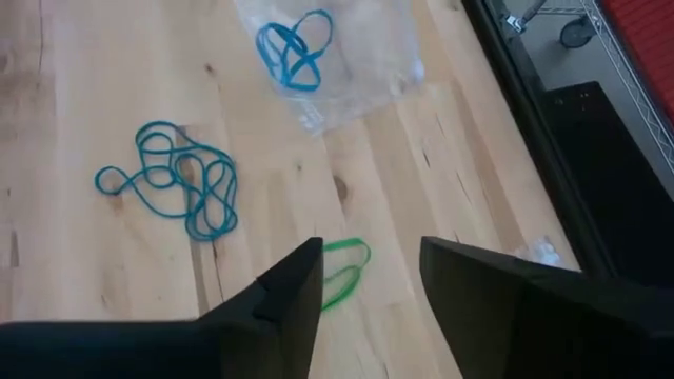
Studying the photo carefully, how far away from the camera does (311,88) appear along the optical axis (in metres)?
0.344

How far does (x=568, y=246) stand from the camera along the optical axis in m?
0.346

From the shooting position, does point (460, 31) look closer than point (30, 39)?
No

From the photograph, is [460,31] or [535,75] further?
[535,75]

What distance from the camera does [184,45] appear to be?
13.02 inches

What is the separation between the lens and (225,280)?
26.9 cm

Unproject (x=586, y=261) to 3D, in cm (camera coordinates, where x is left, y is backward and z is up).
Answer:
(-24.6, -33.6, -7.0)

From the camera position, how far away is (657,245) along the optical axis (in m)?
0.558

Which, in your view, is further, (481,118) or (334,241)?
(481,118)

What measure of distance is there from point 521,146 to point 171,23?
390mm

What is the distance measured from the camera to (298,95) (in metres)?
0.338

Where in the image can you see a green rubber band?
(342, 270)

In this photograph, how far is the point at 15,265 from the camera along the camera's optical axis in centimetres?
24.3

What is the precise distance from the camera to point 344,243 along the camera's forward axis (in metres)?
0.298

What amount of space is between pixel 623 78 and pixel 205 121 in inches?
47.75

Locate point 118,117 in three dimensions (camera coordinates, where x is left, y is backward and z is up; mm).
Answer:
(192, -294, 64)

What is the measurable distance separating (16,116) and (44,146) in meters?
0.036

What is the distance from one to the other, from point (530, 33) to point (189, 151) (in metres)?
1.681
